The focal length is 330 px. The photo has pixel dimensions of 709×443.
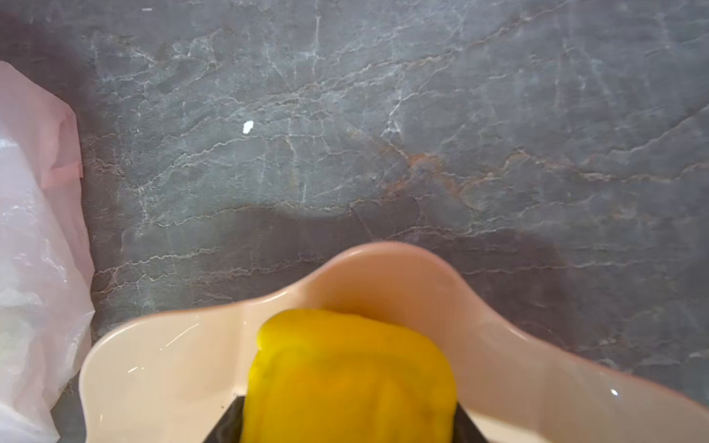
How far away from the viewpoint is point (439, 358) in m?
0.081

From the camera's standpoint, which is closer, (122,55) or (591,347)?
(591,347)

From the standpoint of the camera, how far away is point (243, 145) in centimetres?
17.8

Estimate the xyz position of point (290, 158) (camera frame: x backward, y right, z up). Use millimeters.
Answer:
(-175, -35, 31)

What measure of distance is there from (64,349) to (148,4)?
186 millimetres

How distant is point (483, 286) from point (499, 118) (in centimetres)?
8.0

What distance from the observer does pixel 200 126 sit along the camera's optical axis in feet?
0.593

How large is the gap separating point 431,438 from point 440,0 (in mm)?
193

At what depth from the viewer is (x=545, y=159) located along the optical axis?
6.56 inches

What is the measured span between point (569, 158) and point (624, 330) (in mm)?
78

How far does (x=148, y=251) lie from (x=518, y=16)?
229mm

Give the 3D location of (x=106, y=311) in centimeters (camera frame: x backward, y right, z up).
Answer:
(-16.9, -13.6, -4.6)

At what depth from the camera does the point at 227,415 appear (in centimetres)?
8.1

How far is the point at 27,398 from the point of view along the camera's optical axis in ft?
0.429

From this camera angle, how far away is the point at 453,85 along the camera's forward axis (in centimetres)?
17.5

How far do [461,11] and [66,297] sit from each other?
234 millimetres

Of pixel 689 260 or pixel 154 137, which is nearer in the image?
pixel 689 260

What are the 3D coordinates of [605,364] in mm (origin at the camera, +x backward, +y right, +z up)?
(-152, 113, -61)

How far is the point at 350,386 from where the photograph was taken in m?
0.073

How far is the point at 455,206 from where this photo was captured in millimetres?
166

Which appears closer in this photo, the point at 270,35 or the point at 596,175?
the point at 596,175
